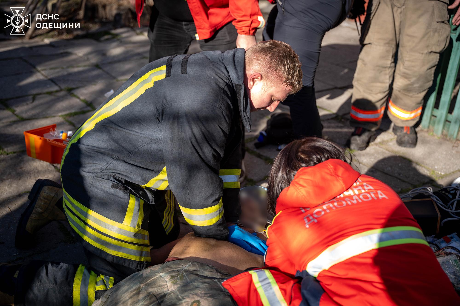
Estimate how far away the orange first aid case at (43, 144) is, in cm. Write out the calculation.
Edge pixels: (25, 143), (65, 144)
Physical span ~ 26.7 cm
Span in pixels = sqrt((65 - 25)**2 + (144 - 143)**2) = 40 px
Focal length ~ 380 px
Distance from the camera = focal length * physical span / span in pixels = 380 * 26.7 / 40 = 253.7 cm
